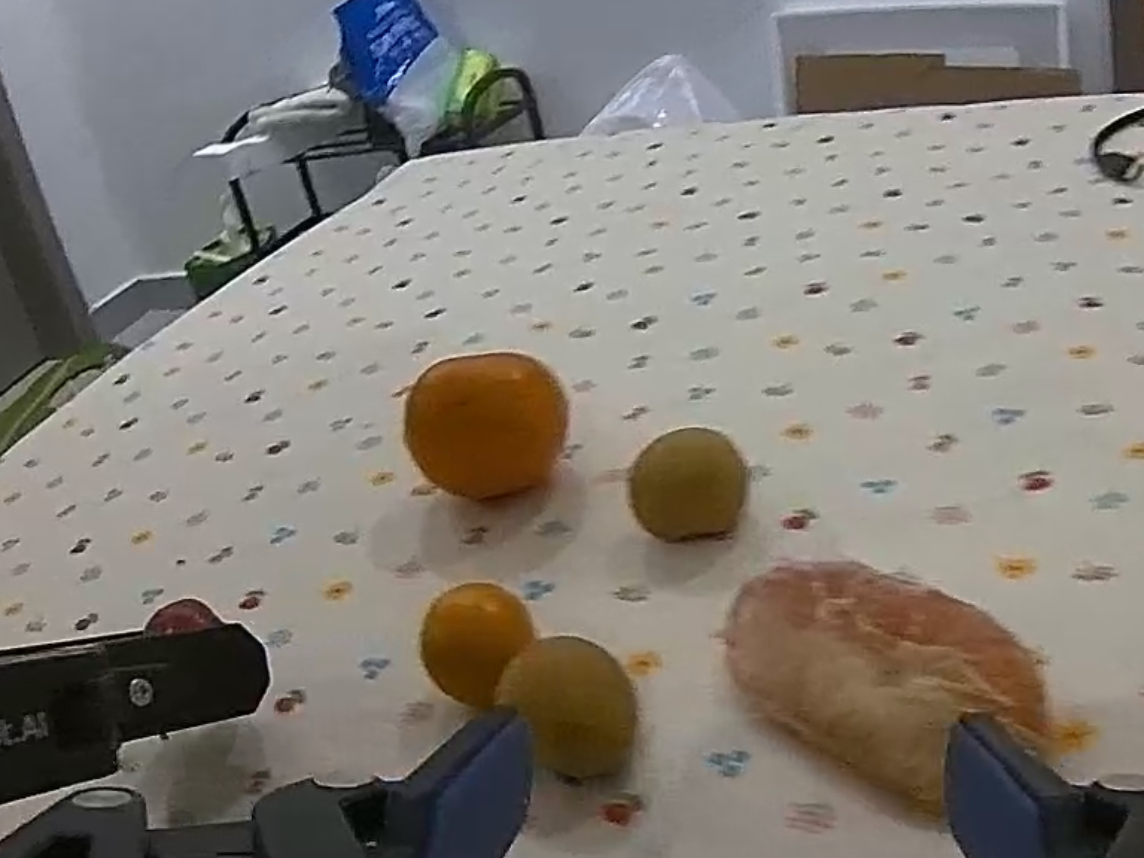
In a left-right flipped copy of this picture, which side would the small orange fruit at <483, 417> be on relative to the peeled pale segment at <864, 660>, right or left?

Right.

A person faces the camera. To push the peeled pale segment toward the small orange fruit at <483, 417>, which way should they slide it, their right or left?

Right.

